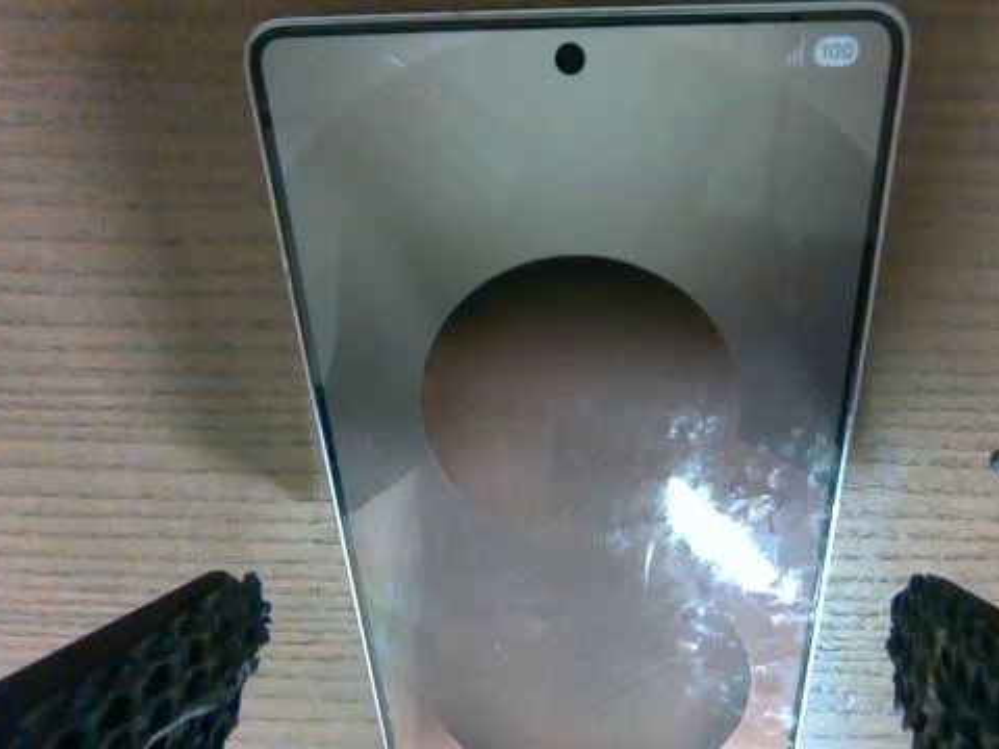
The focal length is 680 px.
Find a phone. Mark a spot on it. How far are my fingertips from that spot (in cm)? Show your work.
Where the fingertips would meet: pixel (573, 614), depth ≈ 9.5 cm
Phone: pixel (581, 184), depth ≈ 9.0 cm
Forward = object depth − fingertip depth = 9.0 − 9.5 = -0.5 cm
Right of the fingertips ≈ 0.1 cm
Down from the fingertips ≈ -5.9 cm
Total distance = √(forward² + right² + down²) = √((-0.5)² + 0.1² + (-5.9)²) = 5.9 cm
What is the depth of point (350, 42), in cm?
8.4
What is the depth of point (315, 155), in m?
0.09
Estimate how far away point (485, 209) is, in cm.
9.2
